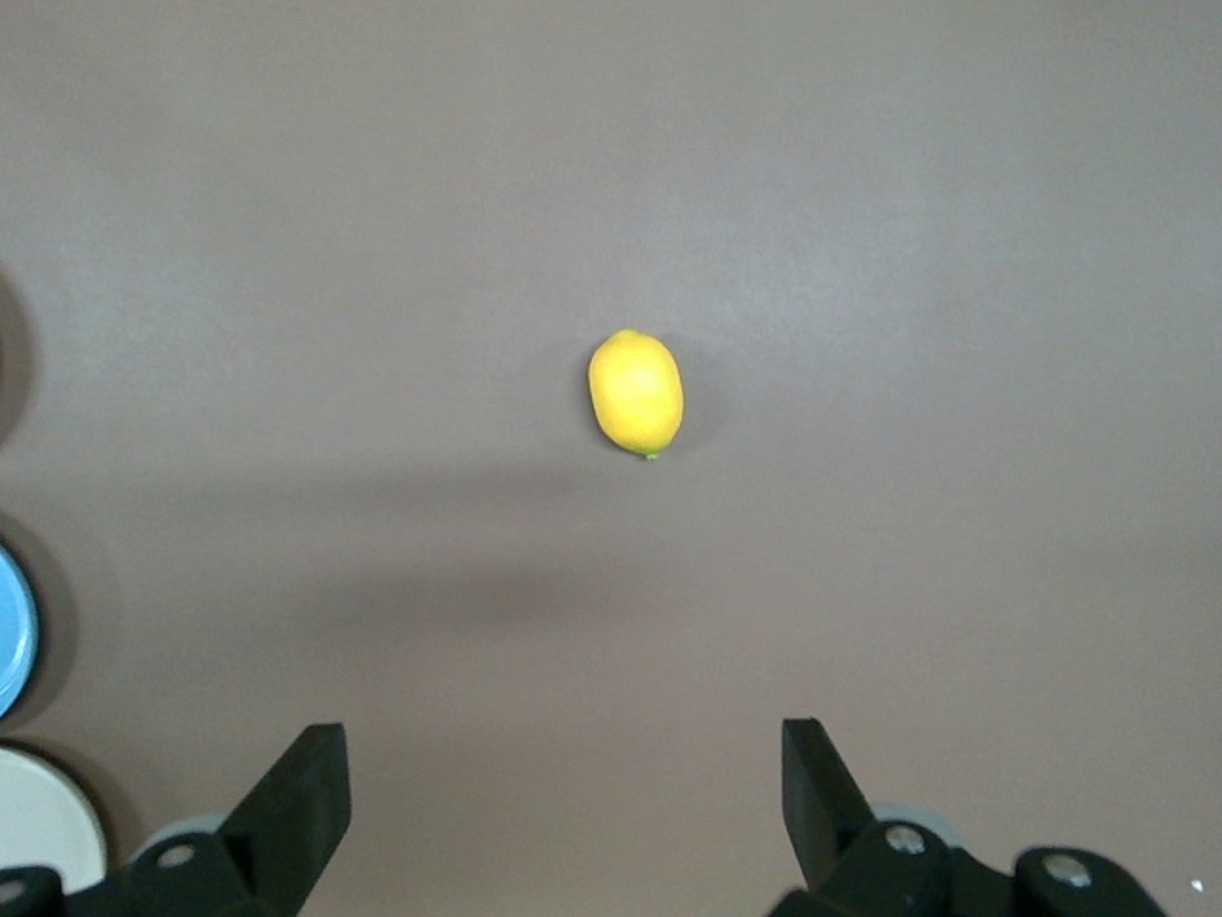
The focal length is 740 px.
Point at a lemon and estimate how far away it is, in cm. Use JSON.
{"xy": [634, 371], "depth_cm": 48.2}
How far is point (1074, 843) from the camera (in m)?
0.57
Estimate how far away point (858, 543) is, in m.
0.54
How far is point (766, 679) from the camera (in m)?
0.56
